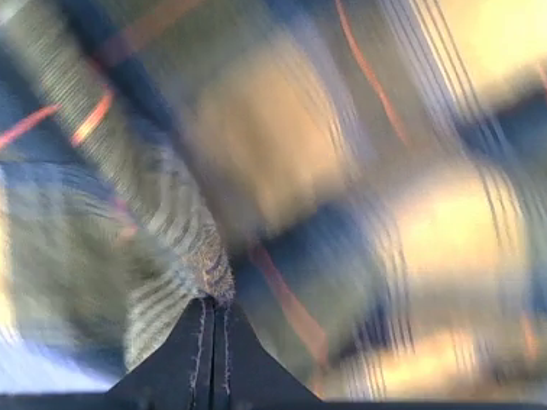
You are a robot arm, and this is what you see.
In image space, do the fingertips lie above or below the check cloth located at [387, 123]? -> below
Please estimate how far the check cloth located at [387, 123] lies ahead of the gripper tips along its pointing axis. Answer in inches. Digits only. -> 4.0
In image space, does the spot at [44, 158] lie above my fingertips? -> yes
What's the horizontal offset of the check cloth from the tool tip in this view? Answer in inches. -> 2.6 to the right
